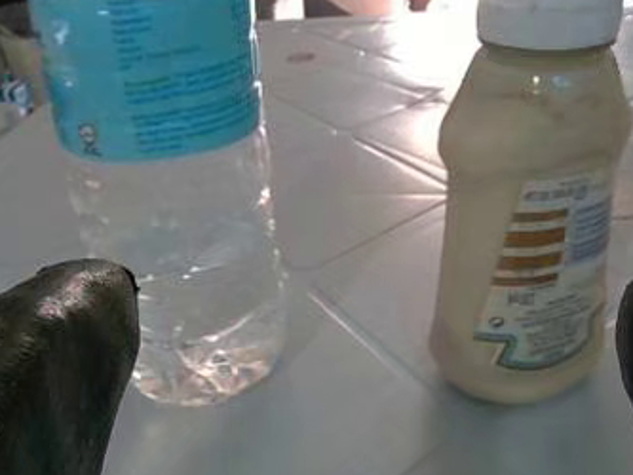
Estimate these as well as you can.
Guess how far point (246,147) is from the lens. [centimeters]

23.1 cm

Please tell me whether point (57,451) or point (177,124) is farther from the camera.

point (177,124)

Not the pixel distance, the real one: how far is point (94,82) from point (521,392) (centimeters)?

16.0 cm

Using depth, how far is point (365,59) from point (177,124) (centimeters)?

41.4 cm

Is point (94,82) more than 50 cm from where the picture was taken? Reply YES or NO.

NO

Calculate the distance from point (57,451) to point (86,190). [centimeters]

15.6 cm

